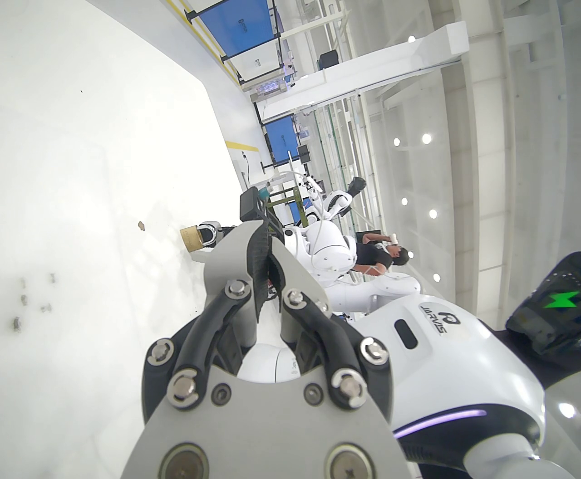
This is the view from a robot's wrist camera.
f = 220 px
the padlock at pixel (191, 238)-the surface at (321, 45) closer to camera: the padlock at pixel (191, 238)
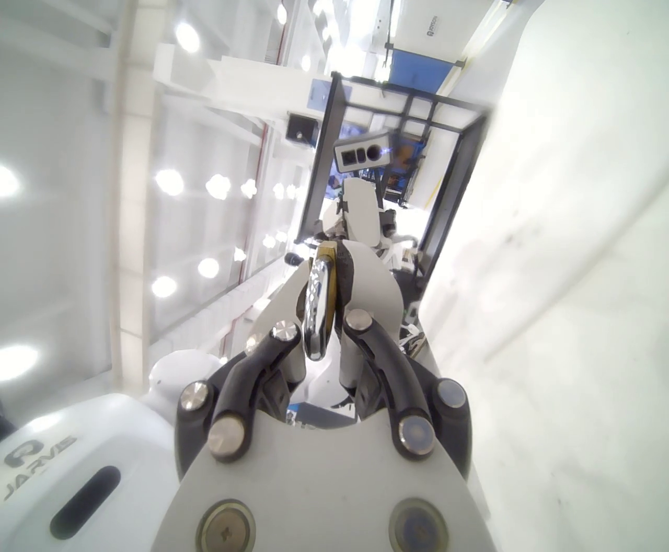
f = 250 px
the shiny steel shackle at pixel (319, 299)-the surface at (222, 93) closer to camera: the shiny steel shackle at pixel (319, 299)
